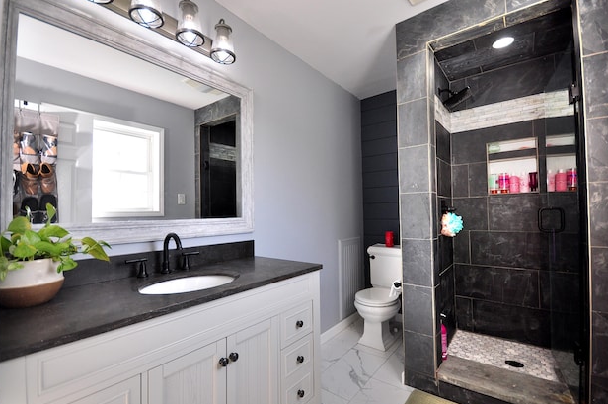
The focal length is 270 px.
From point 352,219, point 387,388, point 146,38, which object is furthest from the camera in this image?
point 352,219

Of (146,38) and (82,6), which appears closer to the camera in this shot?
(82,6)

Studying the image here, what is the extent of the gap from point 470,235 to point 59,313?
2.82 meters

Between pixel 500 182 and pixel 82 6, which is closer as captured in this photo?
pixel 82 6

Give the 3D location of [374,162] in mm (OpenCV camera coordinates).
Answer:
(808, -454, 3147)

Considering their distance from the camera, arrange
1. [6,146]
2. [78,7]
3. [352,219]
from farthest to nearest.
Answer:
[352,219], [78,7], [6,146]

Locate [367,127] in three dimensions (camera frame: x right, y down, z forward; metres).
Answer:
(0.74, -0.86, 3.20)

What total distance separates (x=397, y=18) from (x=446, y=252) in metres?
1.81

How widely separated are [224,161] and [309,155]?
0.92 metres

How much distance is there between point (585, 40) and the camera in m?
1.43

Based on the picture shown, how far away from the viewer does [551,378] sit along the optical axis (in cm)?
176

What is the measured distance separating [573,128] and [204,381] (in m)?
2.30

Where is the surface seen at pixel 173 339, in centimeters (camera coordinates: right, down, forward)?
(-45, 47, 94)

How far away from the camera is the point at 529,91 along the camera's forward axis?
2285 millimetres

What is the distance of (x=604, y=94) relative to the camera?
1.39 metres

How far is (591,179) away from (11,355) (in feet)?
7.66

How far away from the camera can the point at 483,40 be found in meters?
1.92

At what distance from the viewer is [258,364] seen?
122 centimetres

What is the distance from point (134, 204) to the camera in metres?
1.35

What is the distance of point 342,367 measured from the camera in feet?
6.95

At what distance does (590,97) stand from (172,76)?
2216 millimetres

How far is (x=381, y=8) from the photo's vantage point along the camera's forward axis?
1824 mm

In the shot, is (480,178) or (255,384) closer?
(255,384)
